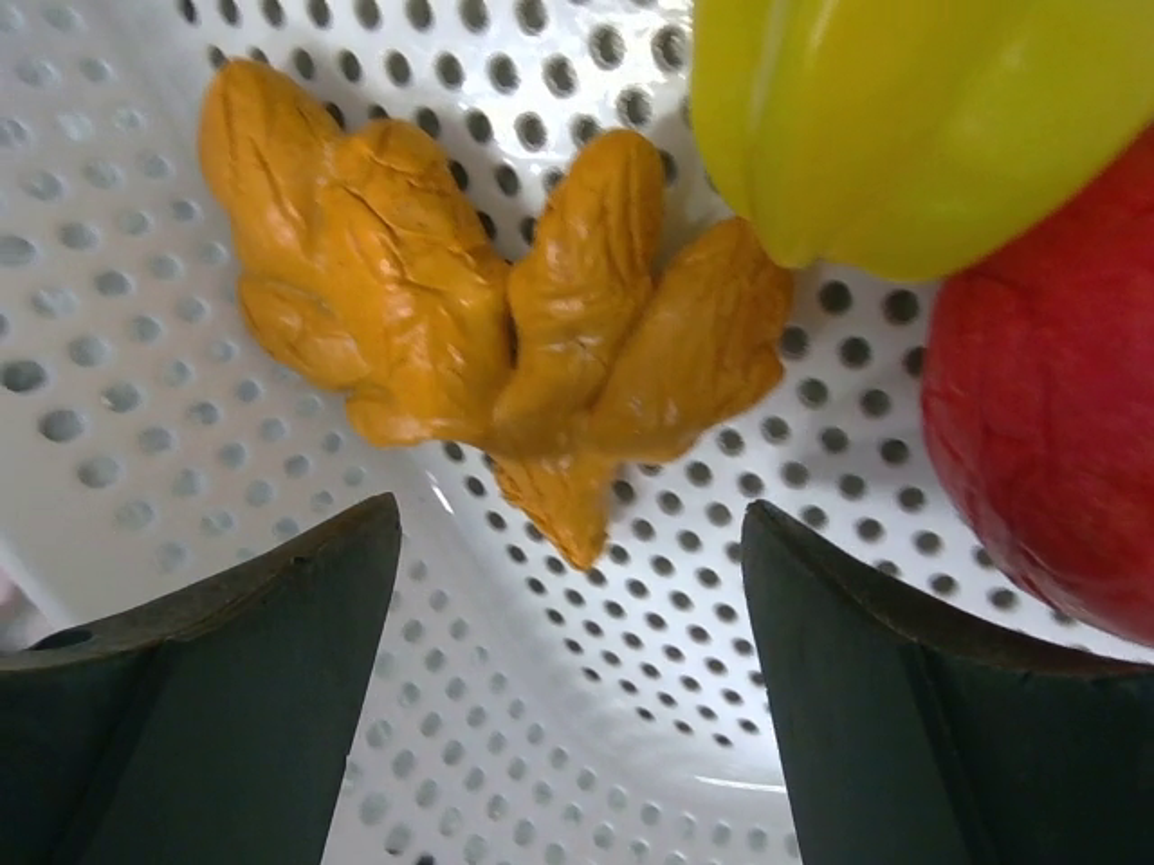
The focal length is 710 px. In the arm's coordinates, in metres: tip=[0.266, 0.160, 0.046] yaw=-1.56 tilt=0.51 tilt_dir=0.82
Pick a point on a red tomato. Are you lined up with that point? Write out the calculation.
Red tomato: at (1039, 352)
Going straight down, the gripper lands at: (588, 486)
Offset right in the picture ≈ 0.071 m
Offset up in the picture ≈ 0.058 m
Picture right, in the arm's axes = (cos(yaw), sin(yaw)) = (cos(-1.56), sin(-1.56)) = (0.011, -1.000)
Picture up, in the arm's axes = (-sin(yaw), cos(yaw)) = (1.000, 0.011)
Move = offset right * picture right + offset up * picture up = 0.071 * (0.011, -1.000) + 0.058 * (1.000, 0.011) = (0.059, -0.070) m
Goal = tip + move = (0.266, 0.160) + (0.059, -0.070) = (0.325, 0.090) m
Length of the move = sqrt(0.059^2 + (-0.070)^2) = 0.092 m
Lined up (within 0.02 m)? 0.092 >= 0.02, so no
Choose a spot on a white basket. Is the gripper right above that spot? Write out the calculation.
White basket: at (563, 716)
Going straight down, the gripper lands at: (588, 486)
Offset right in the picture ≈ -0.015 m
Offset up in the picture ≈ -0.103 m
Picture right, in the arm's axes = (cos(yaw), sin(yaw)) = (cos(-1.56), sin(-1.56)) = (0.011, -1.000)
Picture up, in the arm's axes = (-sin(yaw), cos(yaw)) = (1.000, 0.011)
Move = offset right * picture right + offset up * picture up = -0.015 * (0.011, -1.000) + (-0.103) * (1.000, 0.011) = (-0.103, 0.014) m
Goal = tip + move = (0.266, 0.160) + (-0.103, 0.014) = (0.163, 0.174) m
Length of the move = sqrt((-0.103)^2 + 0.014^2) = 0.104 m
Lined up (within 0.02 m)? 0.104 >= 0.02, so no
